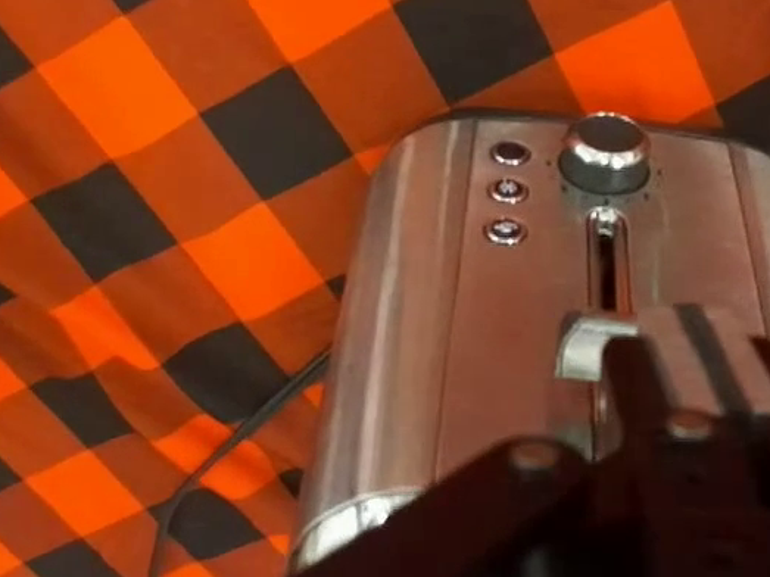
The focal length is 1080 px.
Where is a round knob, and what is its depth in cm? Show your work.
Pixel: (605, 143)
Edges: (563, 153), (647, 153)
Size in the image = 647 - 563 = 84 px
Actual size ≈ 2.5 cm
Distance = focal length × actual size / size in the image = 1080 × 2.5 / 84 = 32.1 cm
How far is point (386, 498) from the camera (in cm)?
25.7
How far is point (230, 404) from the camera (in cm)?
45.4
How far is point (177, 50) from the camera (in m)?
0.38
